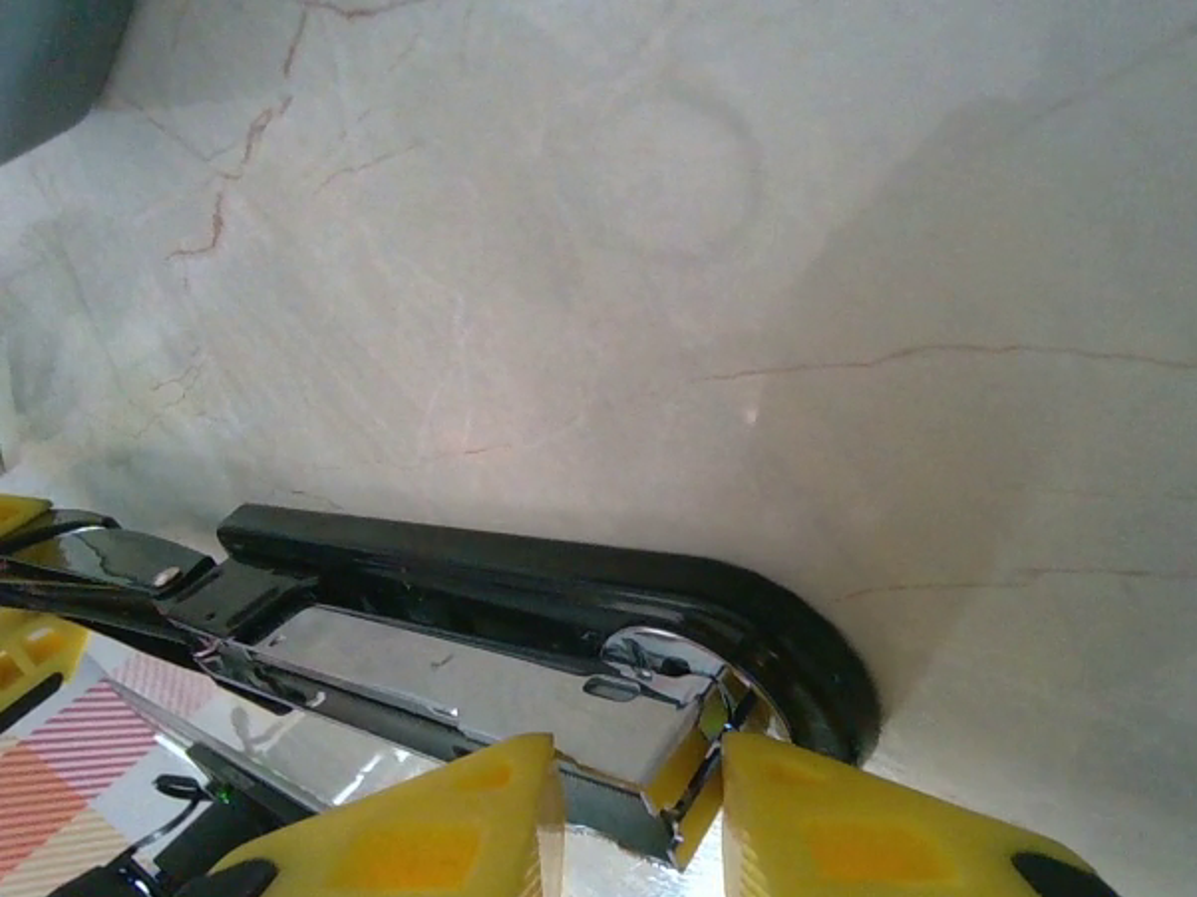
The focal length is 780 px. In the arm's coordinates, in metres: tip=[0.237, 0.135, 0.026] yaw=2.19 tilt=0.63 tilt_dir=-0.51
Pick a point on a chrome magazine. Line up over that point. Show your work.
Chrome magazine: at (480, 687)
Going straight down, the gripper lands at: (639, 774)
Offset right in the picture ≈ -0.027 m
Offset up in the picture ≈ -0.005 m, after correcting for the viewing angle (in raw pixels, the point is above the landing spot)
Picture right, in the arm's axes = (cos(yaw), sin(yaw)) = (cos(2.19), sin(2.19)) = (-0.580, 0.814)
Picture up, in the arm's axes = (-sin(yaw), cos(yaw)) = (-0.814, -0.580)
Move = offset right * picture right + offset up * picture up = -0.027 * (-0.580, 0.814) + (-0.005) * (-0.814, -0.580) = (0.020, -0.019) m
Target = tip + move = (0.237, 0.135) + (0.020, -0.019) = (0.257, 0.116) m
Distance to move = sqrt(0.020^2 + (-0.019)^2) = 0.028 m
Lined up before the move (within 0.02 m)? 0.028 >= 0.02, so no
